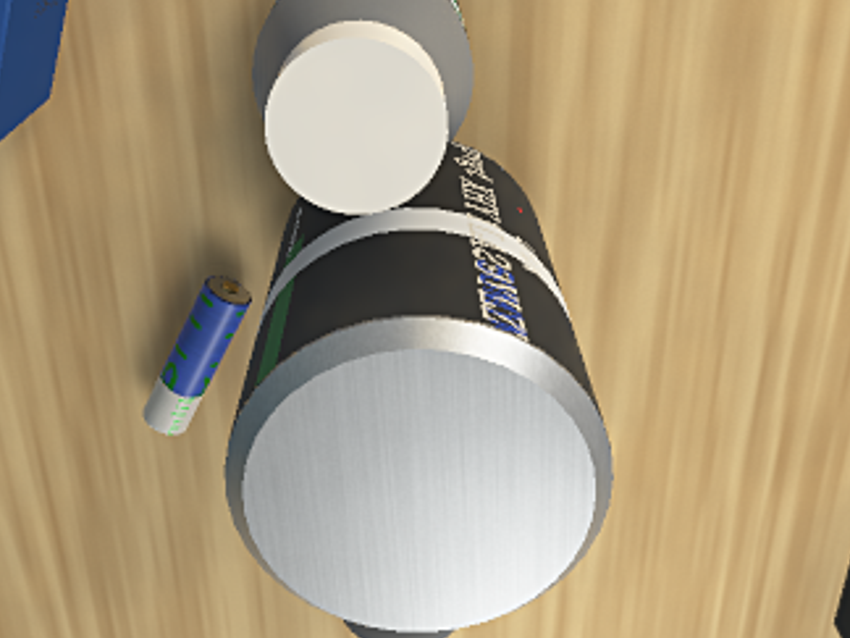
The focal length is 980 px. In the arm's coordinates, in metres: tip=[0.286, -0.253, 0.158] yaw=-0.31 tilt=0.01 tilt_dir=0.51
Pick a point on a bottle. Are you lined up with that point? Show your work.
Bottle: pixel (363, 69)
Going straight down, the gripper lands at: (393, 95)
Offset right in the picture: about -0.004 m
Offset up in the picture: about 0.033 m
Picture right, in the arm's axes = (cos(yaw), sin(yaw)) = (cos(-0.31), sin(-0.31)) = (0.952, -0.305)
Picture up, in the arm's axes = (-sin(yaw), cos(yaw)) = (0.305, 0.952)
Move = offset right * picture right + offset up * picture up = -0.004 * (0.952, -0.305) + 0.033 * (0.305, 0.952) = (0.006, 0.033) m
Goal = tip + move = (0.286, -0.253) + (0.006, 0.033) = (0.292, -0.220) m
Distance to move = sqrt(0.006^2 + 0.033^2) = 0.034 m
Lined up (within 0.02 m)? 0.034 >= 0.02, so no
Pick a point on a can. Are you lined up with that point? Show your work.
Can: pixel (418, 410)
Going straight down, the gripper lands at: (393, 95)
Offset right in the picture: about 0.005 m
Offset up in the picture: about -0.027 m
Picture right, in the arm's axes = (cos(yaw), sin(yaw)) = (cos(-0.31), sin(-0.31)) = (0.952, -0.305)
Picture up, in the arm's axes = (-sin(yaw), cos(yaw)) = (0.305, 0.952)
Move = offset right * picture right + offset up * picture up = 0.005 * (0.952, -0.305) + (-0.027) * (0.305, 0.952) = (-0.003, -0.027) m
Goal = tip + move = (0.286, -0.253) + (-0.003, -0.027) = (0.283, -0.280) m
Distance to move = sqrt((-0.003)^2 + (-0.027)^2) = 0.027 m
Lined up (within 0.02 m)? 0.027 >= 0.02, so no
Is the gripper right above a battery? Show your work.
Battery: pixel (195, 355)
Going straight down, the gripper lands at: (393, 95)
Offset right in the picture: about -0.057 m
Offset up in the picture: about -0.073 m
Picture right, in the arm's axes = (cos(yaw), sin(yaw)) = (cos(-0.31), sin(-0.31)) = (0.952, -0.305)
Picture up, in the arm's axes = (-sin(yaw), cos(yaw)) = (0.305, 0.952)
Move = offset right * picture right + offset up * picture up = -0.057 * (0.952, -0.305) + (-0.073) * (0.305, 0.952) = (-0.077, -0.052) m
Goal = tip + move = (0.286, -0.253) + (-0.077, -0.052) = (0.209, -0.305) m
Distance to move = sqrt((-0.077)^2 + (-0.052)^2) = 0.093 m
Lined up (within 0.02 m)? 0.093 >= 0.02, so no
